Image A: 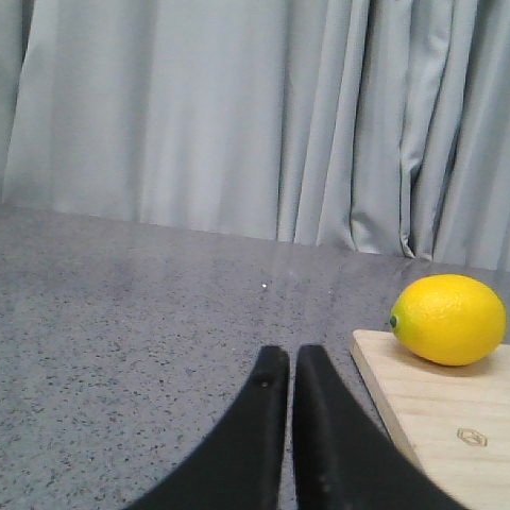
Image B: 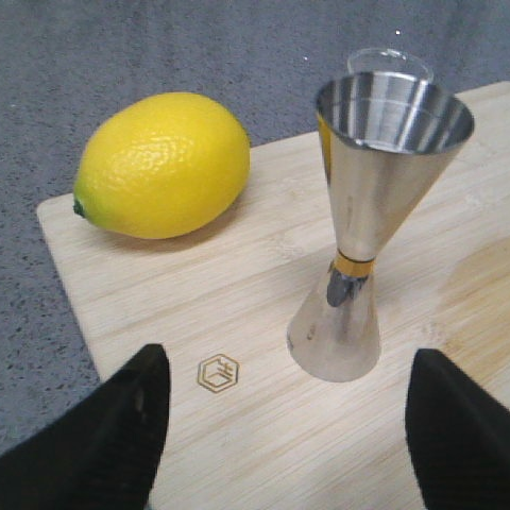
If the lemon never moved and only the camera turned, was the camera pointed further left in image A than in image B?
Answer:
yes
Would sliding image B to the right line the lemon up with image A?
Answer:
yes
